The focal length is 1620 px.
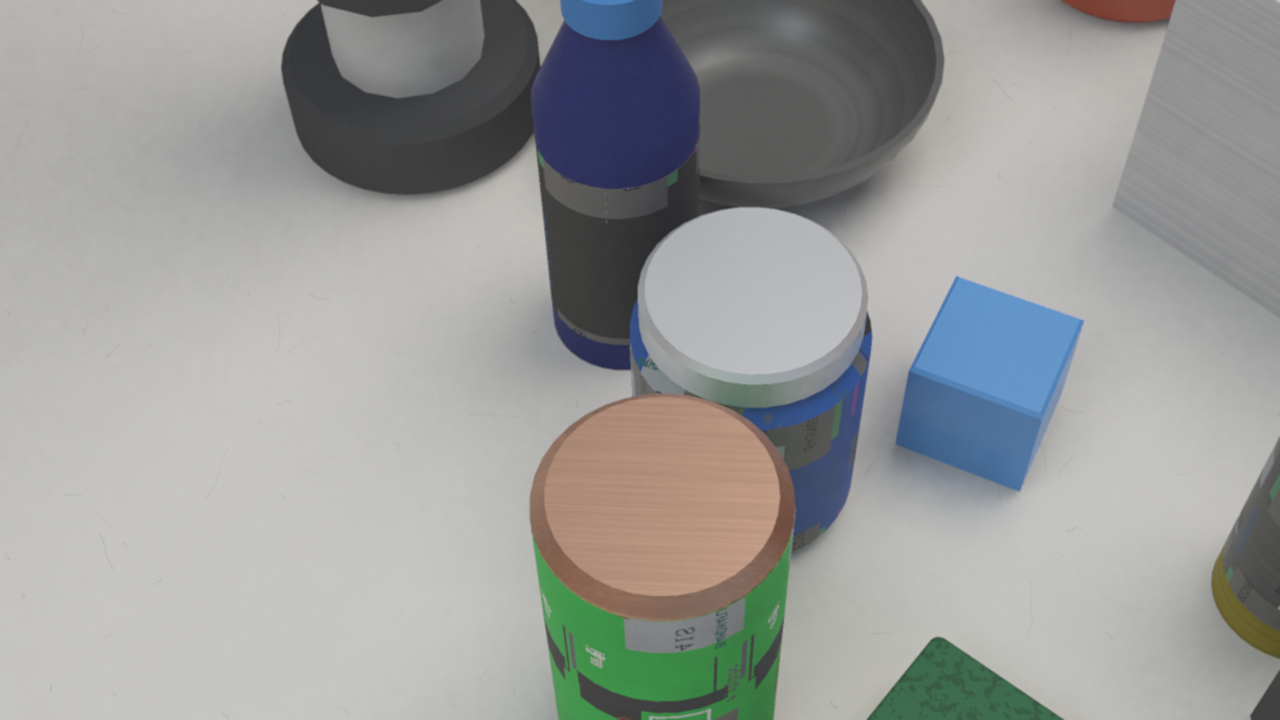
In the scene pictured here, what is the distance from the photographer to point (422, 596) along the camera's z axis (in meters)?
0.520

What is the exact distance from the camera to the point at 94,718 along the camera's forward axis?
0.497 m

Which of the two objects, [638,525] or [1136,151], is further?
[1136,151]

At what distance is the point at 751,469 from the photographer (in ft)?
1.317

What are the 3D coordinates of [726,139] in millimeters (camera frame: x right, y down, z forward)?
(34, -87, 636)

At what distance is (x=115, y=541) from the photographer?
1.756 ft

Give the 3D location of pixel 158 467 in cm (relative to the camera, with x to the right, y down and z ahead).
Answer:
(-16.5, 3.7, 55.3)

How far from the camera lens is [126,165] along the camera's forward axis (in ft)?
2.101

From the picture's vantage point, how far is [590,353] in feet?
1.871

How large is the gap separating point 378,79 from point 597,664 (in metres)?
0.281

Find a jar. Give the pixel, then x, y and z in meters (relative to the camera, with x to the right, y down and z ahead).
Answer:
(763, 341), at (0.035, -0.005, 0.455)

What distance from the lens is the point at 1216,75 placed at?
54.1 cm

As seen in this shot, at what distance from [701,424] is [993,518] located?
163 millimetres

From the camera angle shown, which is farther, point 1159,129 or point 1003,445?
point 1159,129

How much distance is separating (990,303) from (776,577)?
174 millimetres

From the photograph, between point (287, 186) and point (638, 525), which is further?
point (287, 186)

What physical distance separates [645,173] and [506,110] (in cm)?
13.3

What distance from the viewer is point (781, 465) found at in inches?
15.93

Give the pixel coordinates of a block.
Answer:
(987, 382)
